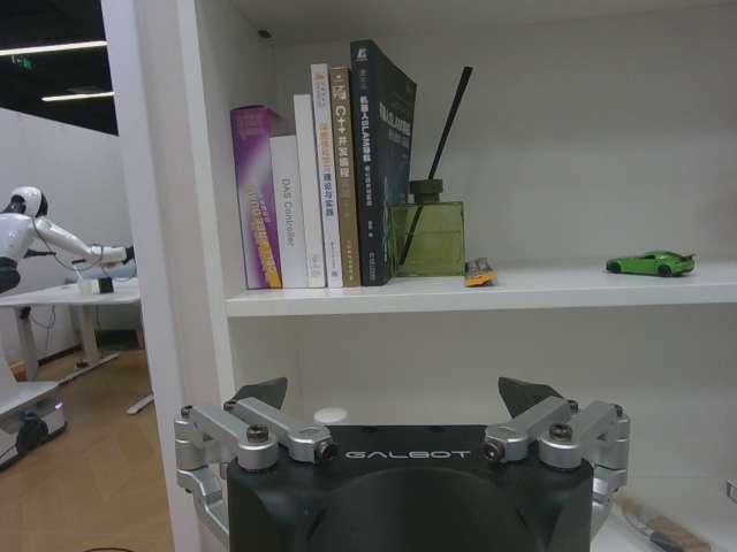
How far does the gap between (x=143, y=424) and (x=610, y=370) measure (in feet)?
8.602

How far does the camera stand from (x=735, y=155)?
1.981 ft

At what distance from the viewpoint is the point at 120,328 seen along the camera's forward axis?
13.275 ft

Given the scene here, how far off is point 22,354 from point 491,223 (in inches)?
138.40

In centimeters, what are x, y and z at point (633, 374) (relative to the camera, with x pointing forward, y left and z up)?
(66.8, -39.5, -13.7)

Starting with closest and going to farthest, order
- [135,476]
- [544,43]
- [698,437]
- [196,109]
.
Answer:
[196,109] < [544,43] < [698,437] < [135,476]

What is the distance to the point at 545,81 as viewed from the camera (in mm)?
618

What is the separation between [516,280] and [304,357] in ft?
1.226

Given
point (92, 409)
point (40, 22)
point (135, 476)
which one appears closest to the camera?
point (135, 476)

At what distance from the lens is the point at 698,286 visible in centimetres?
41.3

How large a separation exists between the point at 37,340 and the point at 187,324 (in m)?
3.632

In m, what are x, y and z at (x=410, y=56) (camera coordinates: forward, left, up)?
(0.633, -0.059, 0.318)

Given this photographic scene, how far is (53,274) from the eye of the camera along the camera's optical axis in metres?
3.721

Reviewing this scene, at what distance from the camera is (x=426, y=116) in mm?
645

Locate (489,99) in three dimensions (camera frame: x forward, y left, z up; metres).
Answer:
(0.631, -0.170, 0.257)

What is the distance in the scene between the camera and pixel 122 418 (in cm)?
270.0

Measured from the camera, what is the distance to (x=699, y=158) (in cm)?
61.0

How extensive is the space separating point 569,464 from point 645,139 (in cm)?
63.1

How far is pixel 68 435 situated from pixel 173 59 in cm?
259.4

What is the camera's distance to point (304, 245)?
0.510 meters

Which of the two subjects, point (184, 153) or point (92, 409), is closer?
point (184, 153)

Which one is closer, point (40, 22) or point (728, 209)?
point (728, 209)

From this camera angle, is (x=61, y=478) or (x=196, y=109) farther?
(x=61, y=478)
